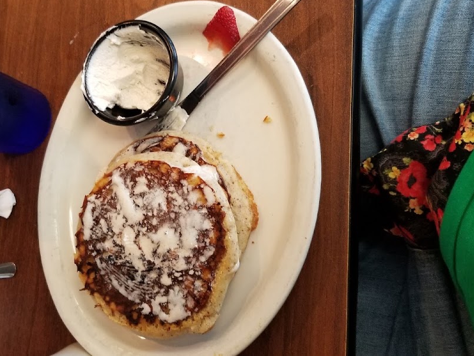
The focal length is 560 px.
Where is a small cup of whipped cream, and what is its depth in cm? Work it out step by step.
Position in the image: (132, 74)
Opposite edges: (107, 122), (155, 25)
Span in pixels = sqrt((155 - 107)^2 + (122 - 25)^2) = 108 px
Actual span ≈ 8.5 cm
Depth = focal length * actual span / span in pixels = 560 * 8.5 / 108 = 44.1 cm
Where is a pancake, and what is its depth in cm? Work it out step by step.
Position in the image: (158, 245)
Opposite edges: (146, 154), (168, 335)
Span in pixels = sqrt((168 - 146)^2 + (335 - 154)^2) = 182 px
Actual span ≈ 13.4 cm
Depth = focal length * actual span / span in pixels = 560 * 13.4 / 182 = 41.2 cm
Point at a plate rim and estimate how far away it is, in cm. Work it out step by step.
Position in the image: (54, 227)
Opposite edges: (46, 278), (315, 116)
Span in pixels = sqrt((315 - 46)^2 + (278 - 116)^2) = 314 px
Actual span ≈ 24.6 cm
Depth = focal length * actual span / span in pixels = 560 * 24.6 / 314 = 43.9 cm
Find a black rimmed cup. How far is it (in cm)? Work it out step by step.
Position in the image: (166, 93)
Opposite edges: (121, 125), (159, 28)
Span in pixels = sqrt((159 - 121)^2 + (125 - 28)^2) = 104 px
Actual span ≈ 7.9 cm
Depth = focal length * actual span / span in pixels = 560 * 7.9 / 104 = 42.5 cm
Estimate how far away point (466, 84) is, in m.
0.456
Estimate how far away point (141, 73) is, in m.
0.444
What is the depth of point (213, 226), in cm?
40.0
